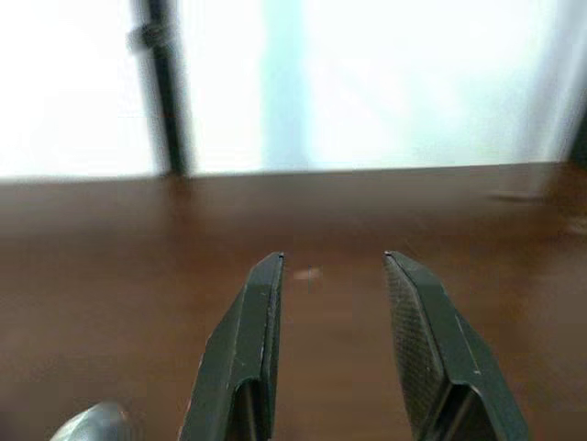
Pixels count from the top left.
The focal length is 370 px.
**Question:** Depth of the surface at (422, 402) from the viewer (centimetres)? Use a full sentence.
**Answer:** From where the picture was taken, the surface at (422, 402) is about 7.3 centimeters away.

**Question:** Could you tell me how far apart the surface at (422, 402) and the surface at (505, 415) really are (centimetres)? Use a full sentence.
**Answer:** Measured in 3D, the distance from the surface at (422, 402) to the surface at (505, 415) is 1.6 centimeters.

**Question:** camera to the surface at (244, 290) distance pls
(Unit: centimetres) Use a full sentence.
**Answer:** The distance from the camera to the surface at (244, 290) is 8.3 centimeters.

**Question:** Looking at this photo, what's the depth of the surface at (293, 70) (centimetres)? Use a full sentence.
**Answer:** The camera sees the surface at (293, 70) at a depth of 61.7 centimeters.

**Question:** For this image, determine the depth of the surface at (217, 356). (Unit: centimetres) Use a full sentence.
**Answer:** The camera sees the surface at (217, 356) at a depth of 7.0 centimeters.

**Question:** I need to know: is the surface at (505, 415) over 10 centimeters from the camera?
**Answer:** No

